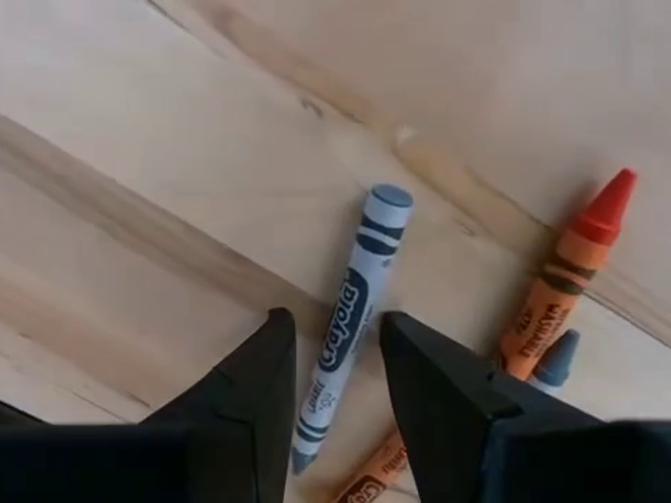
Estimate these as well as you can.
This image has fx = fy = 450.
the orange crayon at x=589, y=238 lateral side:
Right.
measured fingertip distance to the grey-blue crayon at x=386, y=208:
1.4 inches.
